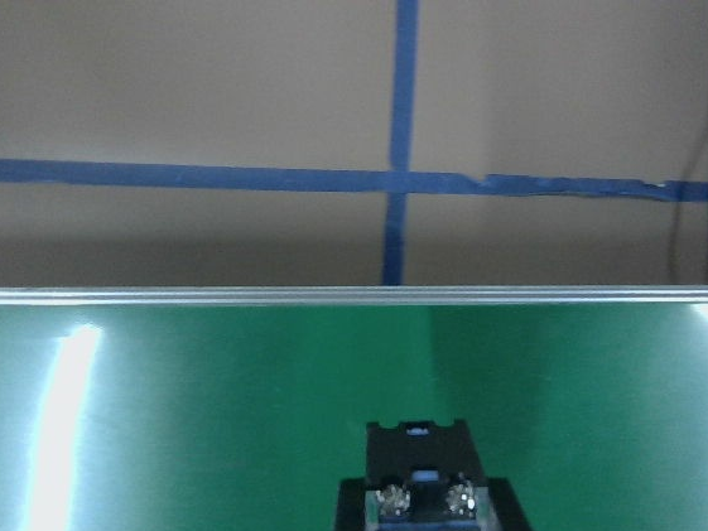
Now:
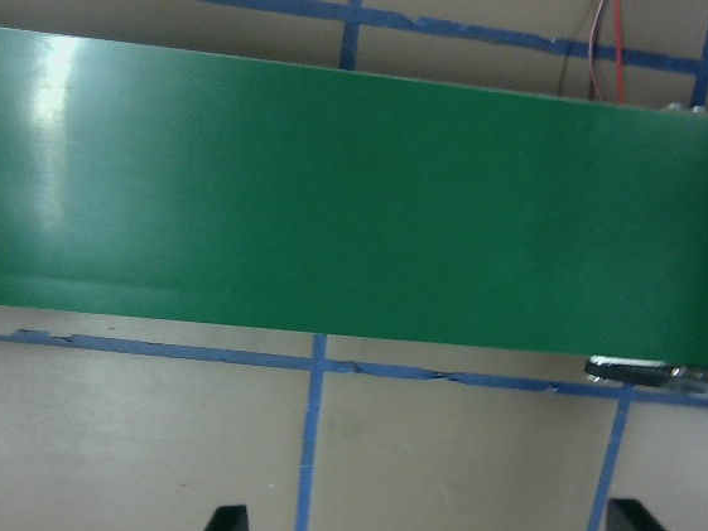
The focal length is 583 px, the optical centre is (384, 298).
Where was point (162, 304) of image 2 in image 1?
out of view
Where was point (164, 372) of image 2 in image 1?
out of view
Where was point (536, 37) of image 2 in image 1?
[639, 183]
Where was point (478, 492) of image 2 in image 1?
out of view
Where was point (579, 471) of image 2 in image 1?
out of view
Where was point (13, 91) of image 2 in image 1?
out of view
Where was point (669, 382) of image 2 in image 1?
out of view
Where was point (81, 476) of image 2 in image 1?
out of view
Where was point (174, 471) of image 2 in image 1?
out of view
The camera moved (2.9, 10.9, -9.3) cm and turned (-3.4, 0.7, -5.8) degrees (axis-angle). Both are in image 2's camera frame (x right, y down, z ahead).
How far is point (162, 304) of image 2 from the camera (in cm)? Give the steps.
In image 1: out of view, so can't triangulate
Estimated depth: about 34.0 cm
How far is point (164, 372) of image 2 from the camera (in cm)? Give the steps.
In image 1: out of view, so can't triangulate
Estimated depth: about 42.7 cm
